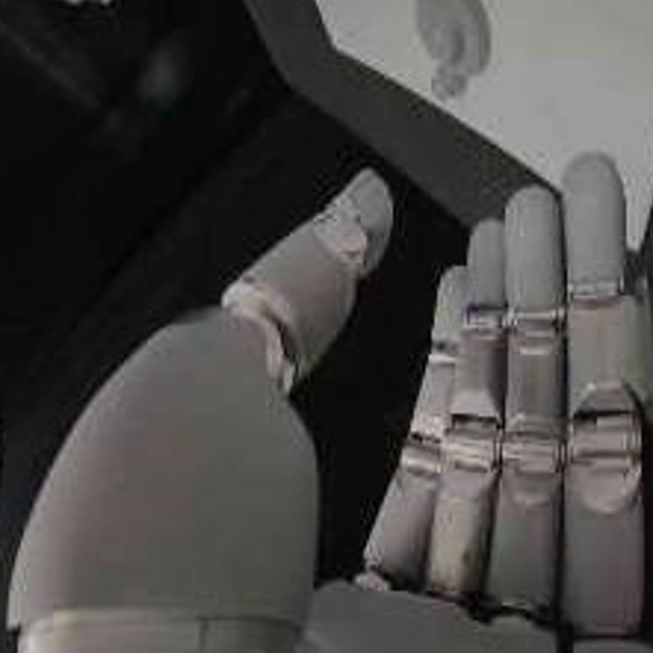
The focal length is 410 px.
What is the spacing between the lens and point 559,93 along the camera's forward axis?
18.8 cm

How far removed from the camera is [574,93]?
17.7 cm

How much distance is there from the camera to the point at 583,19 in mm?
144

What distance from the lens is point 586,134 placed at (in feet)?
0.61

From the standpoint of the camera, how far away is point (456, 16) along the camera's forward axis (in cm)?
21.0

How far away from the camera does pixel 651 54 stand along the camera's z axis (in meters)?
0.12

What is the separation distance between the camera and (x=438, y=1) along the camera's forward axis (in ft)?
0.71

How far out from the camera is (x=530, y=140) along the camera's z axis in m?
0.24
